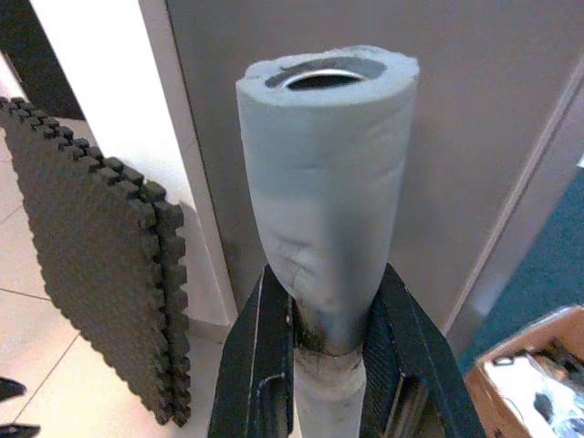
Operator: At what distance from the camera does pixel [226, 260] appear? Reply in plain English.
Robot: 666 millimeters from the camera.
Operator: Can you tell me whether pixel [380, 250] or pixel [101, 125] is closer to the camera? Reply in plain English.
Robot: pixel [380, 250]
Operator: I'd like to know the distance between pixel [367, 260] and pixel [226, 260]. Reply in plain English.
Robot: Somewhere around 618 millimeters.
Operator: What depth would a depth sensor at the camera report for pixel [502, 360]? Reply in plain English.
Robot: I'd say 619 millimeters.
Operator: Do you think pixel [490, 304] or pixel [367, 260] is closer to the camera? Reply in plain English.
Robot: The closer one is pixel [367, 260].
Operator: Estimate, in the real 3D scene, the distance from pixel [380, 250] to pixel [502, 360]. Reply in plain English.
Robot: About 689 millimeters apart.
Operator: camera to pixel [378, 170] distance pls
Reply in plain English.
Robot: Maybe 57 millimeters.
